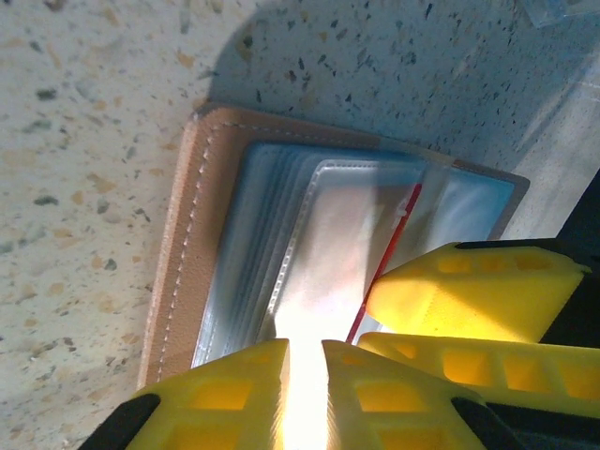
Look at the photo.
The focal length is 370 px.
How far apart, point to point, are the spot at pixel (577, 396) and the card holder at pixel (183, 244), in mm?
89 mm
Is the distance from the camera to the spot at pixel (460, 346) greater than the distance to the spot at pixel (552, 192)? (Y/N)
N
How far from the spot at pixel (143, 163) is the spot at pixel (537, 69), in mm?
181 mm
Checking: how far is the card holder at pixel (183, 244) from my camera right now, in mm?
72 mm
The spot at pixel (321, 184): less than 200 mm from camera? (Y/N)
Y
Which is farther from the spot the photo was taken from, the spot at pixel (577, 396) or the spot at pixel (537, 69)?
the spot at pixel (537, 69)
What's the camera depth reading for the spot at pixel (567, 37), in mm?
171 mm
